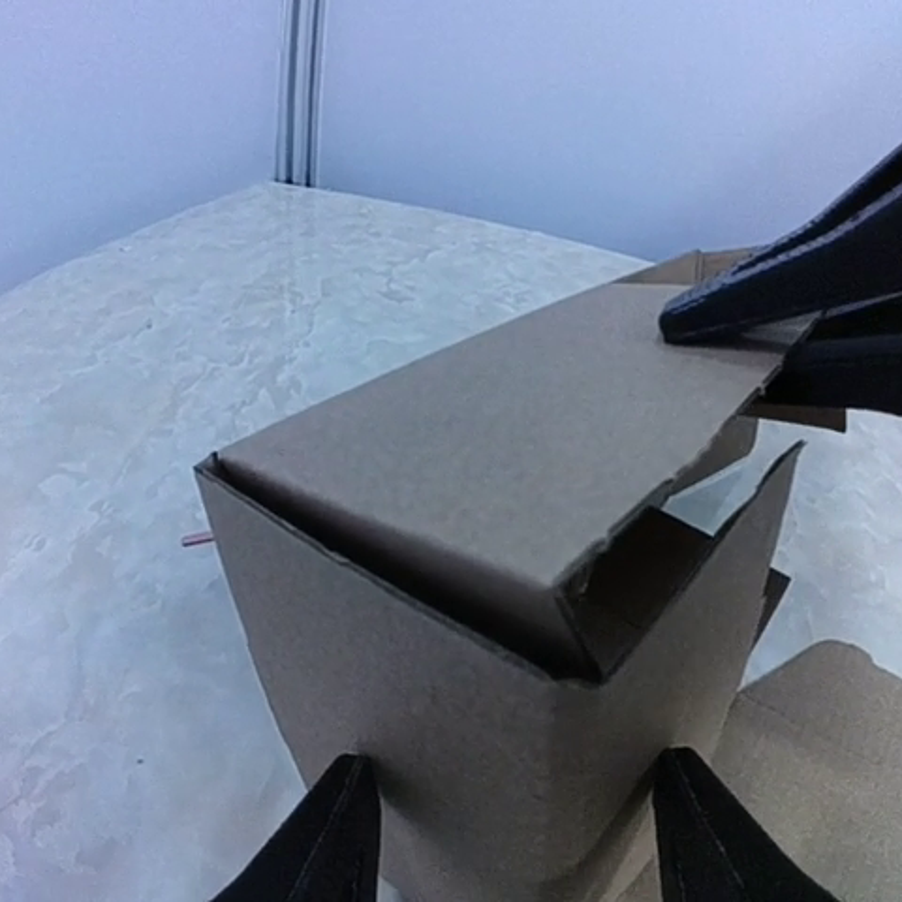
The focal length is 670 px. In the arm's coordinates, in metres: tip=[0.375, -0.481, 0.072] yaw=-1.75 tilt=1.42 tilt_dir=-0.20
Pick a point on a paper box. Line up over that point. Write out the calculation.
Paper box: pixel (466, 470)
Where the gripper would land: (513, 780)
Error right in the picture ≈ -0.010 m
Error up in the picture ≈ 0.010 m
Picture right, in the arm's axes = (cos(yaw), sin(yaw)) = (cos(-1.75), sin(-1.75)) = (-0.178, -0.984)
Picture up, in the arm's axes = (-sin(yaw), cos(yaw)) = (0.984, -0.178)
Move = error right × picture right + error up × picture up = -0.010 × (-0.178, -0.984) + 0.010 × (0.984, -0.178) = (0.012, 0.008) m
New position = tip + move = (0.375, -0.481) + (0.012, 0.008) = (0.387, -0.473) m
Length of the move = √(0.012² + 0.008²) = 0.014 m
Lined up before moving (within 0.02 m)? 0.014 < 0.02, so yes
